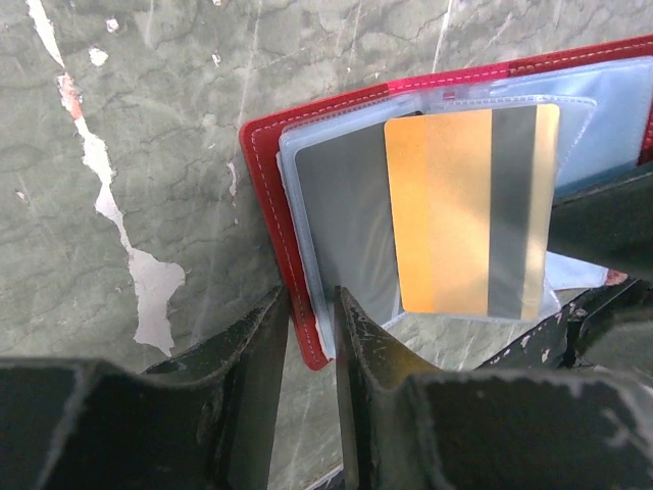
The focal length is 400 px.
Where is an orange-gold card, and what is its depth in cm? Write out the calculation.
Position in the image: (472, 173)
Endpoints: (393, 224), (550, 210)
Apparent size = sqrt((550 - 393)^2 + (224 - 210)^2) = 158 px
True size ≈ 5.3 cm
Distance = focal length * true size / apparent size = 400 * 5.3 / 158 = 13.4 cm
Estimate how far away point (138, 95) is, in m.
0.108
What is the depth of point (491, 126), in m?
0.121
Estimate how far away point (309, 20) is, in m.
0.127
